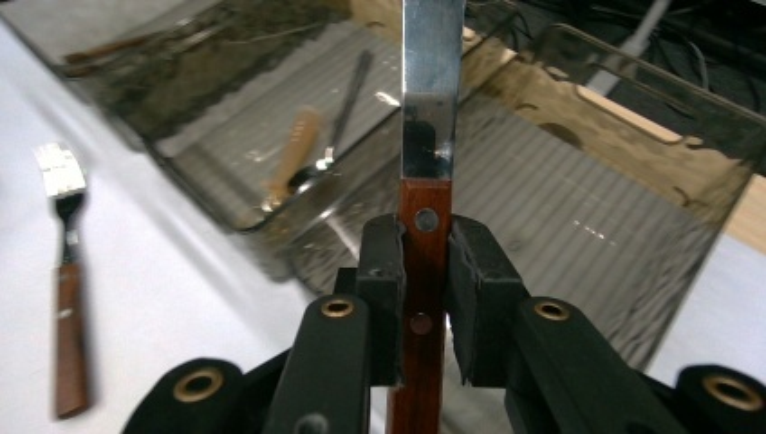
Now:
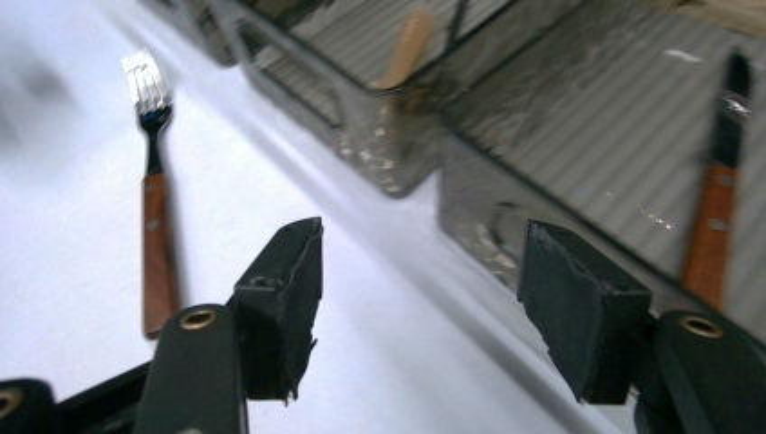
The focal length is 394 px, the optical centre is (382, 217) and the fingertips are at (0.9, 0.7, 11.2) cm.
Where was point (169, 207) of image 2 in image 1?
[81, 294]
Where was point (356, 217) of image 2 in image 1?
[247, 301]
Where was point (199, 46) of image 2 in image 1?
[113, 130]
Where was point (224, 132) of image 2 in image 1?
[135, 219]
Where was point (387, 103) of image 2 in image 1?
[250, 238]
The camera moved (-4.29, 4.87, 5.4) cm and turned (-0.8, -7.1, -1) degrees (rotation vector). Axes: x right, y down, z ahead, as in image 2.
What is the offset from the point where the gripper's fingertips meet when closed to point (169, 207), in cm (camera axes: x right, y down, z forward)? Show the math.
Match in image 1: (81, 294)
Lens distortion: small
Corrected for the turn = (81, 294) rotated by (0.8, 7.1, 1) degrees = (151, 278)
Disparity in y = 278 - 207 = 71 px
Pixels from centre = 278 - 217 = 61 px
Depth = (focal length · move down - pixels from centre · move ahead) / disparity = (394 · 4.87 - 61 · 5.4) / 71 = (1918.78 - 329.4) / 71 = 1589.38 / 71 = 22.4 cm
Right of the camera = (x - centre x) · depth / focal length = (169 - 382) · 22.4 / 394 = -12.1 cm
Down from the camera = (y - centre y) · depth / focal length = (207 - 217) · 22.4 / 394 = -0.6 cm
From the fingertips = (right, down, depth) - fingertips = (-12.1, -0.6, 22.4) - (0.9, 0.7, 11.2) = (-13.0, -1.3, 11.2) cm
Between the fingers? no
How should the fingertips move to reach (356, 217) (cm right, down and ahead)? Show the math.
Match in image 1: (247, 301)
Lens distortion: small
Corrected for the turn = (247, 301) rotated by (0.8, 7.1, 1) degrees = (299, 291)
Disparity in y = 291 - 217 = 74 px
Pixels from centre = 291 - 217 = 74 px
Depth = (focal length · move down - pixels from centre · move ahead) / disparity = (394 · 4.87 - 74 · 5.4) / 74 = (1918.78 - 399.6) / 74 = 1519.18 / 74 = 20.5 cm
Right of the camera = (x - centre x) · depth / focal length = (356 - 382) · 20.5 / 394 = -1.4 cm
Down from the camera = (y - centre y) · depth / focal length = (217 - 217) · 20.5 / 394 = 0.0 cm
From the fingertips = (right, down, depth) - fingertips = (-1.4, 0.0, 20.5) - (0.9, 0.7, 11.2) = (-2.3, -0.7, 9.3) cm
Between the fingers? no
